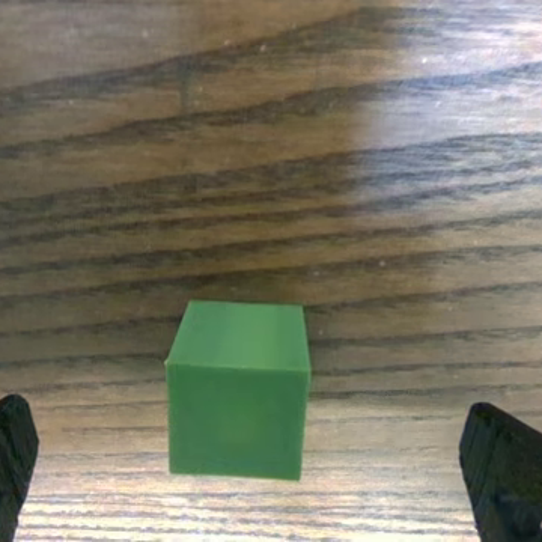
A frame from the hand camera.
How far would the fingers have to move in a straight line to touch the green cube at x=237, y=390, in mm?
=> 15
